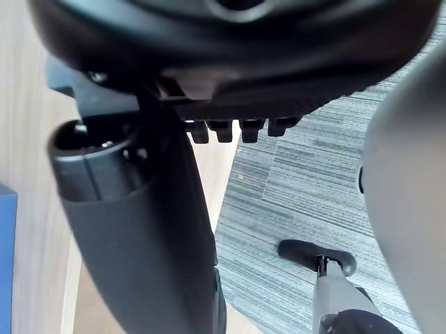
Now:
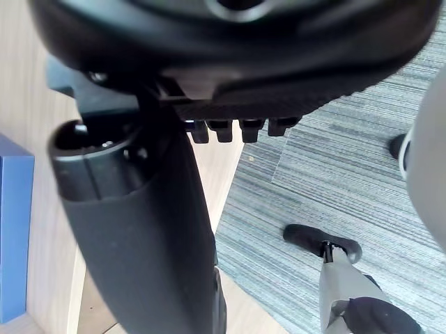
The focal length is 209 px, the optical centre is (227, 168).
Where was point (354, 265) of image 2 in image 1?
[349, 277]
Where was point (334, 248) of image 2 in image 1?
[329, 262]
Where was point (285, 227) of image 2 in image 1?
[279, 243]
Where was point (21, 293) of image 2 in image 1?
out of view
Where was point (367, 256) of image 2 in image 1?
[362, 267]
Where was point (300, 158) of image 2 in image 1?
[288, 174]
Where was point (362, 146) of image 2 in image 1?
[345, 159]
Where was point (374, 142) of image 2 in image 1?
[356, 155]
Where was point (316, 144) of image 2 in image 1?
[302, 159]
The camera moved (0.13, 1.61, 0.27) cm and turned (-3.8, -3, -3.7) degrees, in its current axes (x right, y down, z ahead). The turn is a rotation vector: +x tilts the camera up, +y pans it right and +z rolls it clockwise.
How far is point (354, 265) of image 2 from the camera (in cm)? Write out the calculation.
In image 1: (349, 277)
Lens distortion: small
With the camera's turn undone = (349, 277) rotated by (3.8, 3, 3.7) degrees = (353, 271)
Parallax in y = 271 - 265 = 6 px, too small to triangulate
Estimated depth: about 52.9 cm
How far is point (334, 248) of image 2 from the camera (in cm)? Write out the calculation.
In image 1: (329, 262)
Lens distortion: small
With the camera's turn undone = (329, 262) rotated by (3.8, 3, 3.7) degrees = (334, 255)
Parallax in y = 255 - 248 = 7 px, too small to triangulate
Estimated depth: about 51.6 cm
